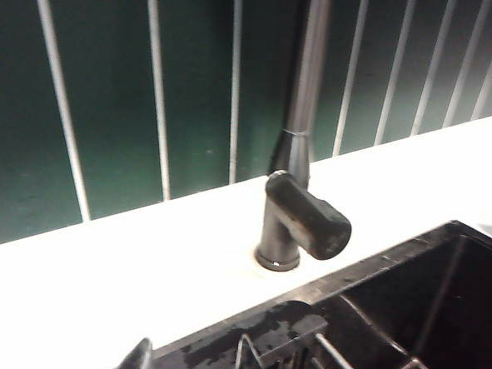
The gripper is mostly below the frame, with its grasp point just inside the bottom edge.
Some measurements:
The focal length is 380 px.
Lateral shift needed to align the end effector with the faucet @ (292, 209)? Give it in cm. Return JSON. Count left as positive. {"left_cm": -5.1}
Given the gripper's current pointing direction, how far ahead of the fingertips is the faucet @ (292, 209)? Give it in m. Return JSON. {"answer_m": 0.170}
